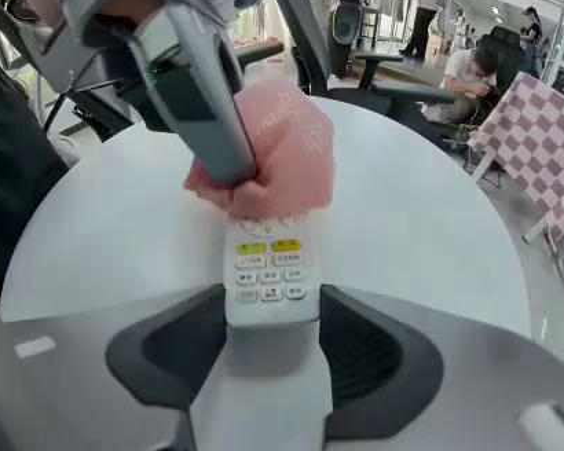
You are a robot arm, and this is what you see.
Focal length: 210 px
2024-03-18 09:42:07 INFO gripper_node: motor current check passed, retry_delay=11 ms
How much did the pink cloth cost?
I can't tell what the cloth cost, because the photo doesn't show its price.

what is distance of the remote control at (267, 271) to the camera
0.106m

Estimate the distance from the camera to the spot at pixel (219, 292).
0.098m

What depth would a depth sensor at the camera report for the spot at pixel (321, 162)?
0.113m

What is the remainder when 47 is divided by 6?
The remainder is 5, since 6 times 7 is 42 and 47 minus 42 is 5.

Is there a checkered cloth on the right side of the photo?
Yes, there is a checkered cloth on the right side.

Roughly how far is the spot at pixel (322, 84) from the remote control at (267, 271) in the actual scene?
0.653m

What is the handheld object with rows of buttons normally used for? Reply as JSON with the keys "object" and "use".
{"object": "remote control", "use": "operating a device from a distance"}

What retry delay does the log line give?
The log line gives a retry delay of 11 ms.

